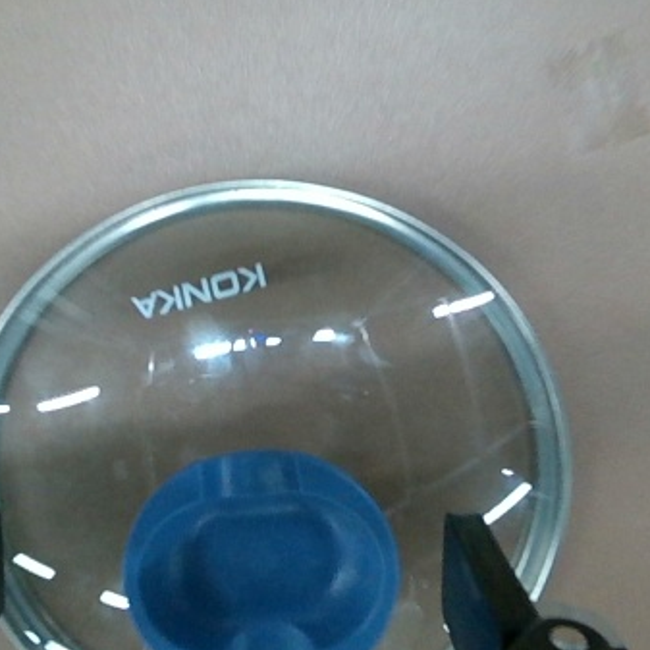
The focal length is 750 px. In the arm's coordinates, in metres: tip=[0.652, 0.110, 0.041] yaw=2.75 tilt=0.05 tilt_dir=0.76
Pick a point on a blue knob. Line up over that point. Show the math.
Blue knob: at (263, 569)
Spot straight below the gripper: (227, 526)
Error right in the image ~ 0.008 m
Error up in the image ~ -0.009 m
Image right, in the arm's axes = (cos(yaw), sin(yaw)) = (cos(2.75), sin(2.75)) = (-0.924, 0.382)
Image up, in the arm's axes = (-sin(yaw), cos(yaw)) = (-0.382, -0.924)
Move = error right * image right + error up * image up = 0.008 * (-0.924, 0.382) + (-0.009) * (-0.382, -0.924) = (-0.004, 0.011) m
New position = tip + move = (0.652, 0.110) + (-0.004, 0.011) = (0.648, 0.121) m
Length of the move = sqrt((-0.004)**2 + 0.011**2) = 0.012 m
Lined up already (within 0.02 m)? 0.012 < 0.02, so yes
